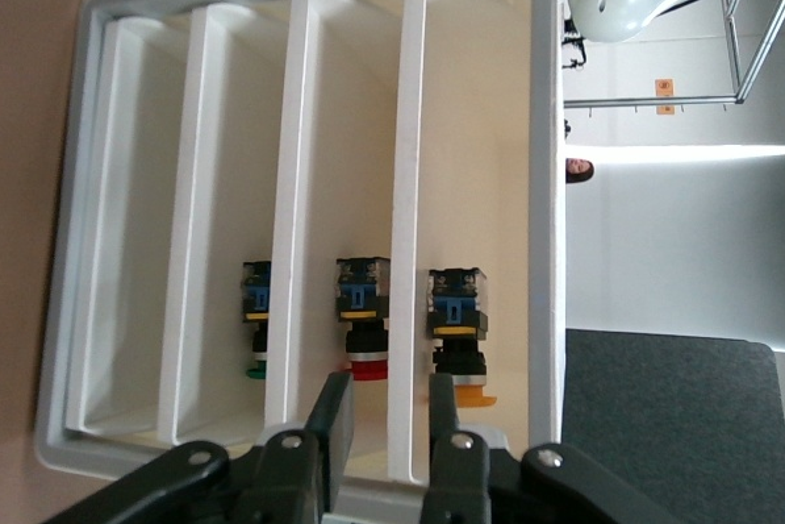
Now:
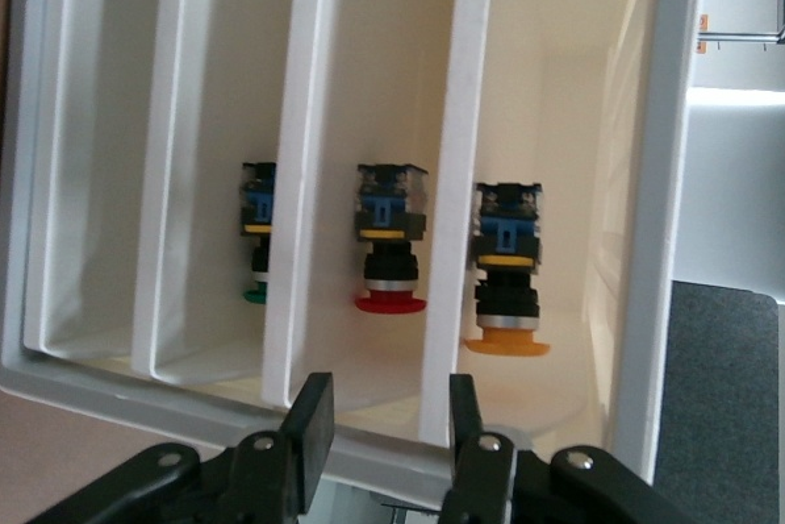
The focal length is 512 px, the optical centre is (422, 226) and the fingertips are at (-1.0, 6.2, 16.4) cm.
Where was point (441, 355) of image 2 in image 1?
[400, 411]
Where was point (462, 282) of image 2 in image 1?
[413, 349]
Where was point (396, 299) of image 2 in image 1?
[373, 368]
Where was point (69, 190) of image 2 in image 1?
[104, 295]
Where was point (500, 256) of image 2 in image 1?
[449, 327]
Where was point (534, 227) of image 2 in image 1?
[475, 302]
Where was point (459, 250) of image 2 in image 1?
[409, 326]
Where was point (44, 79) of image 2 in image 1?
[88, 207]
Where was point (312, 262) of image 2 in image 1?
[301, 341]
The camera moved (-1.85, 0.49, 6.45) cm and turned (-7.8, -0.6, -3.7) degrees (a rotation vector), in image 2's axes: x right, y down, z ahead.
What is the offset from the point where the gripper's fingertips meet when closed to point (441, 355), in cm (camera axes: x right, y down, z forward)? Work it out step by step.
Match in image 1: (400, 411)
Lens distortion: small
Without the rotation = (400, 411) rotated by (7.8, 0.6, 3.7) degrees = (397, 334)
Disparity in x = 397 - 441 = -44 px
Pixels from centre = 397 - 422 = -25 px
Depth = (focal length * move right - pixels from centre * move ahead) / disparity = (512 * (-1.85) - (-25) * 6.45) / (-44) = (-947.2 - (-161.25)) / (-44) = -785.95 / (-44) = 17.9 cm
Right of the camera = (x - centre x) * depth / focal length = (441 - 422) * 17.9 / 512 = 0.7 cm
Down from the camera = (y - centre y) * depth / focal length = (355 - 226) * 17.9 / 512 = 4.5 cm
Offset = (right, down, depth) - fingertips = (0.7, 4.5, 17.9) - (-1.0, 6.2, 16.4) = (1.7, -1.7, 1.5) cm
Between the fingers? no
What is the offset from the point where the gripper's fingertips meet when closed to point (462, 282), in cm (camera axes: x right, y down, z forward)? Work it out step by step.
Match in image 1: (413, 349)
Lens distortion: small
Without the rotation = (413, 349) rotated by (7.8, 0.6, 3.7) degrees = (413, 277)
Disparity in x = 413 - 462 = -49 px
Pixels from centre = 413 - 422 = -9 px
Depth = (focal length * move right - pixels from centre * move ahead) / disparity = (512 * (-1.85) - (-9) * 6.45) / (-49) = (-947.2 - (-58.05)) / (-49) = -889.15 / (-49) = 18.1 cm
Right of the camera = (x - centre x) * depth / focal length = (462 - 422) * 18.1 / 512 = 1.4 cm
Down from the camera = (y - centre y) * depth / focal length = (282 - 226) * 18.1 / 512 = 2.0 cm
Offset = (right, down, depth) - fingertips = (1.4, 2.0, 18.1) - (-1.0, 6.2, 16.4) = (2.4, -4.2, 1.7) cm
Between the fingers? no
